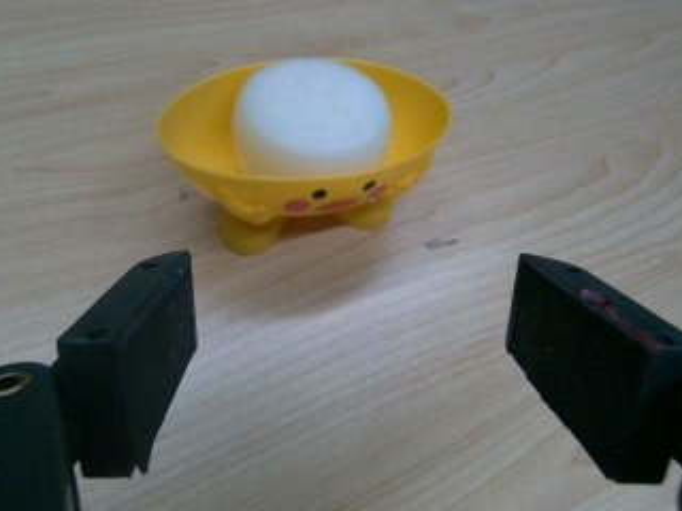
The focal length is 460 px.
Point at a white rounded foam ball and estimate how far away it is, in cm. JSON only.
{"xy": [312, 116], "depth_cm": 17.9}
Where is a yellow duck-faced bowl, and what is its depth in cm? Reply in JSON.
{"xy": [275, 194], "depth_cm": 17.3}
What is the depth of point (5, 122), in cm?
24.4
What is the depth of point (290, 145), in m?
0.17
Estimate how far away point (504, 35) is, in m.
0.36
